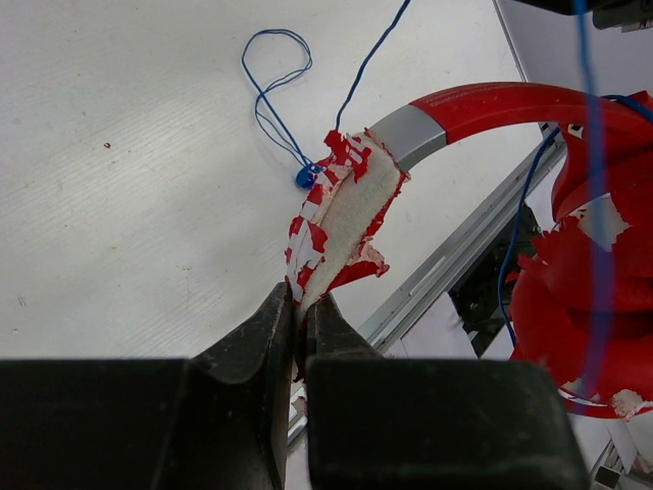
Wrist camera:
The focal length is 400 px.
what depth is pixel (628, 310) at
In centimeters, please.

14.6 centimeters.

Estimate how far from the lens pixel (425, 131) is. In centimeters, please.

10.4 centimeters.

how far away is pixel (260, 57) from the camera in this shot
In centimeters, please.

36.3 centimeters.

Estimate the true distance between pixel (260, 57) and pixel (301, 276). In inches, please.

12.2 inches.

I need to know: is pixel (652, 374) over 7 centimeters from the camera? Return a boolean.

True

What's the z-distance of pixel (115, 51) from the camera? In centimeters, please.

29.9 centimeters.

